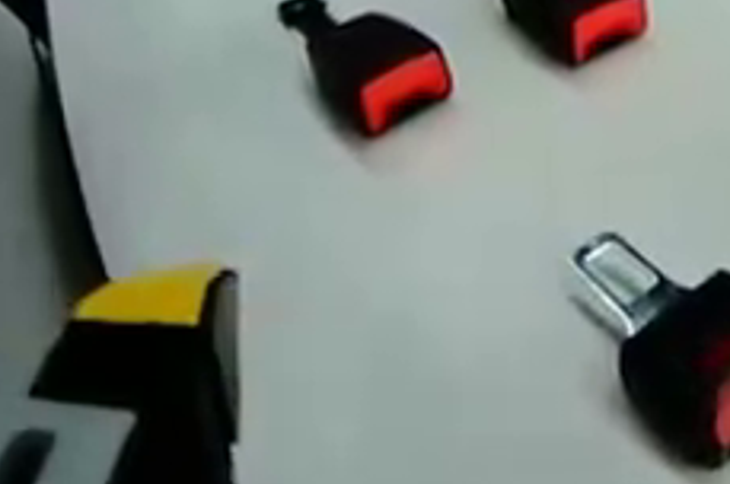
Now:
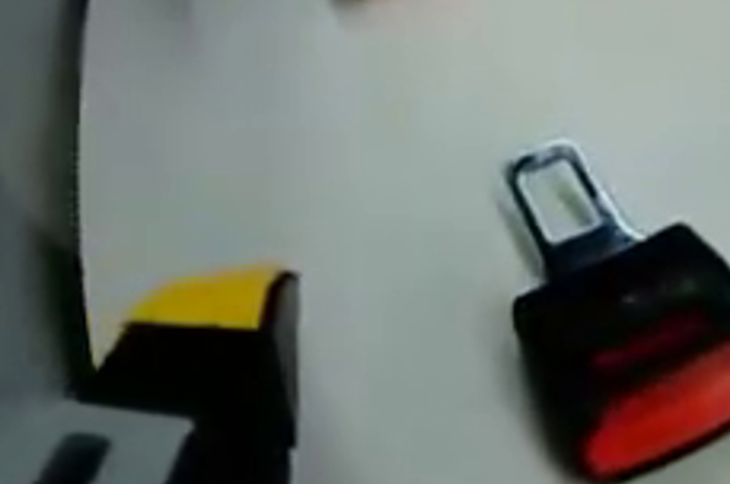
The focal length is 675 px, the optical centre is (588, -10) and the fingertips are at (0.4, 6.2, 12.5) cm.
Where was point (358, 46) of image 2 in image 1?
[390, 181]
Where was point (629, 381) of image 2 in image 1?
[724, 377]
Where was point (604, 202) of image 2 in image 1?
[655, 266]
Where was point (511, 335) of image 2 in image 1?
[614, 375]
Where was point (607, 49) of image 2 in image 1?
[605, 162]
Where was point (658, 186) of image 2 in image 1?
[682, 253]
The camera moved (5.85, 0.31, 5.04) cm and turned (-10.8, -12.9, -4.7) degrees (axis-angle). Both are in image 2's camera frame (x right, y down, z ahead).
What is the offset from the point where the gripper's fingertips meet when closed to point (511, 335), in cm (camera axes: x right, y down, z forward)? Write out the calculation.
Same point in image 1: (614, 375)
Lens distortion: significant, but it mostly cancels in the depth
With the camera's turn undone = (614, 375) rotated by (10.8, 12.9, 4.7) degrees = (736, 236)
Shift in x = 736 − 511 = 225 px
Pixels from centre = 736 − 588 = 148 px
Depth = (focal length × move right − pixels from centre × move ahead) ÷ shift = (675 × 5.85 − 148 × 5.04) ÷ 225 = (3948.75 − 745.92) ÷ 225 = 3202.83 ÷ 225 = 14.2 cm
Right of the camera ≈ -1.8 cm
Down from the camera ≈ 8.1 cm
Offset = (right, down, depth) − fingertips = (-1.8, 8.1, 14.2) − (0.4, 6.2, 12.5) = (-2.2, 1.9, 1.7) cm
If I closed now, would that point be between the fingertips? no
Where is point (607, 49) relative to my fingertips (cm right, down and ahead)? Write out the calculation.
Same point in image 1: (605, 162)
Lens distortion: small
With the camera's turn undone = (605, 162) rotated by (10.8, 12.9, 4.7) degrees = (749, 41)
Shift in x = 749 − 607 = 142 px
Pixels from centre = 749 − 588 = 161 px
Depth = (focal length × move right − pixels from centre × move ahead) ÷ shift = (675 × 5.85 − 161 × 5.04) ÷ 142 = (3948.75 − 811.44) ÷ 142 = 3137.31 ÷ 142 = 22.1 cm
Right of the camera = (x − centre x) × depth ÷ focal length = (607 − 588) × 22.1 ÷ 675 = 0.6 cm
Down from the camera = (y − centre y) × depth ÷ focal length = (49 − (-10)) × 22.1 ÷ 675 = 1.9 cm
Offset = (right, down, depth) − fingertips = (0.6, 1.9, 22.1) − (0.4, 6.2, 12.5) = (0.2, -4.3, 9.6) cm
If I closed now, would that point be between the fingertips? no
